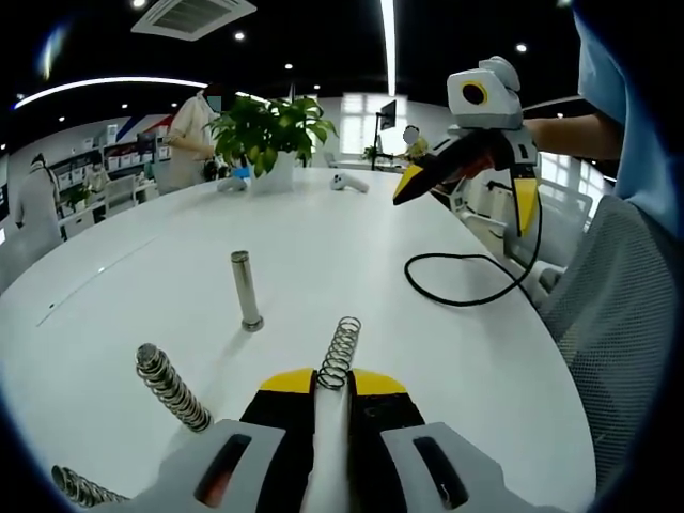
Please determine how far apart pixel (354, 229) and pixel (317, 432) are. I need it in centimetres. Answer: approximately 30.4 centimetres
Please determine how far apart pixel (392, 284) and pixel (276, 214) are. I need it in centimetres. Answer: approximately 30.3 centimetres
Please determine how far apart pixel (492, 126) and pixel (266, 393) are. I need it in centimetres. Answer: approximately 27.8 centimetres
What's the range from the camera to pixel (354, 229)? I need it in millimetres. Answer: approximately 355 millimetres
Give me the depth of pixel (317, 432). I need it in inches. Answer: approximately 3.5 inches
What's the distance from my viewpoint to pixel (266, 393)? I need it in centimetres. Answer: approximately 7.5 centimetres
